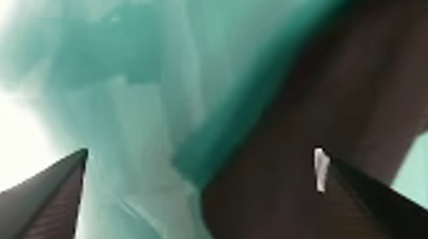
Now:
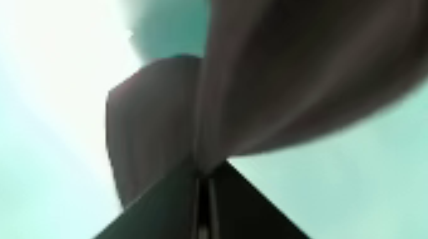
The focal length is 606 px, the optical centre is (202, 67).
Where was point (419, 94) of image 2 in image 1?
out of view
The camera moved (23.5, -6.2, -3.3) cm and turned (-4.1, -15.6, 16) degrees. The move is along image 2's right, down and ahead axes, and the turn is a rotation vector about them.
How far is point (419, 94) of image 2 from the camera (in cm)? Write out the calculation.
Same point in image 1: out of view, so can't triangulate
Depth by eye ~ 30.9 cm
